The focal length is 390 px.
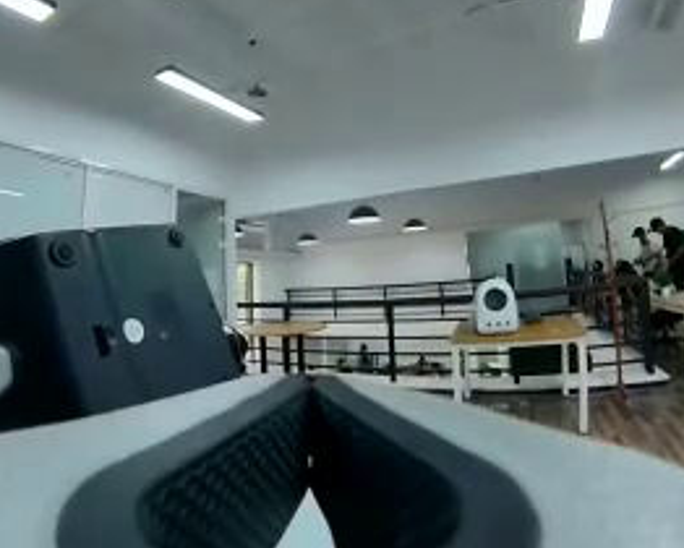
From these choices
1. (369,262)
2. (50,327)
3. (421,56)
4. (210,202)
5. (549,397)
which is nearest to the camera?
(50,327)

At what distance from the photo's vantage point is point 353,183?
13.963 feet

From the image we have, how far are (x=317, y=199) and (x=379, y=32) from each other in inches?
77.95

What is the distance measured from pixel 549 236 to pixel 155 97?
6765 millimetres

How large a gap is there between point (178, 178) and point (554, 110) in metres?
4.009

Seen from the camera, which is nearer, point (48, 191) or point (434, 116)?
point (48, 191)

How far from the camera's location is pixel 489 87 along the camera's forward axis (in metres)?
3.607

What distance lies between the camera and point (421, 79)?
12.714 feet

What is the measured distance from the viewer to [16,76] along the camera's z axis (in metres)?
2.294

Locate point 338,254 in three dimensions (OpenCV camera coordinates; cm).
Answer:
(-6.1, -30.6, 633.7)

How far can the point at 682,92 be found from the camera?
2.819 meters

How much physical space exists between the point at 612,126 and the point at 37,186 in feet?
16.845

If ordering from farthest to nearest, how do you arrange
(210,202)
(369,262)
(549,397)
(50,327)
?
(369,262)
(210,202)
(549,397)
(50,327)

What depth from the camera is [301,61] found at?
12.019 ft

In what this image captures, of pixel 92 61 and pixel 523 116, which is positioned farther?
pixel 523 116

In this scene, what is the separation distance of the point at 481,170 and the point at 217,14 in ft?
9.642

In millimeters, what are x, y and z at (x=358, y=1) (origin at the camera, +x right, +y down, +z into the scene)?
(177, -2355, 2870)

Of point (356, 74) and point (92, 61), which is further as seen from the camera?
point (356, 74)

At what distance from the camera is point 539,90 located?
11.177 feet

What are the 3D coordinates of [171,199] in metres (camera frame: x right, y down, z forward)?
(-1.856, -0.752, 3.964)

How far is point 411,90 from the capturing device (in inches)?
154.84

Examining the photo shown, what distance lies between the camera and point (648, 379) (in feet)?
10.146

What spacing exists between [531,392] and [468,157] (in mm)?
2314
